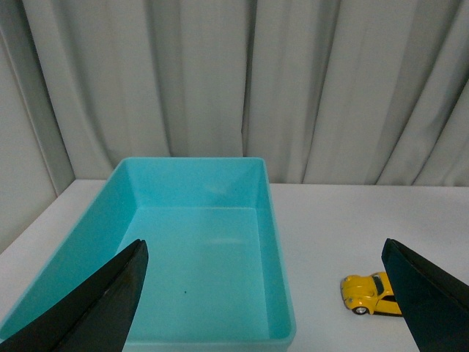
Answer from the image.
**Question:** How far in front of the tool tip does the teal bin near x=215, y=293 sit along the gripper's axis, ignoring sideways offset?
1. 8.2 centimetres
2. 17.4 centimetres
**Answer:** 2. 17.4 centimetres

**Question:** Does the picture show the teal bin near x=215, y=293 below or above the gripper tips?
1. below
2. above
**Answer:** 1. below

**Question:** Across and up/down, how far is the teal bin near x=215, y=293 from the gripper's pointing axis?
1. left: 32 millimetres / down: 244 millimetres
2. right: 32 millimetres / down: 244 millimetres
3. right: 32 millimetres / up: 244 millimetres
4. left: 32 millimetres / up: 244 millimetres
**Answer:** 1. left: 32 millimetres / down: 244 millimetres

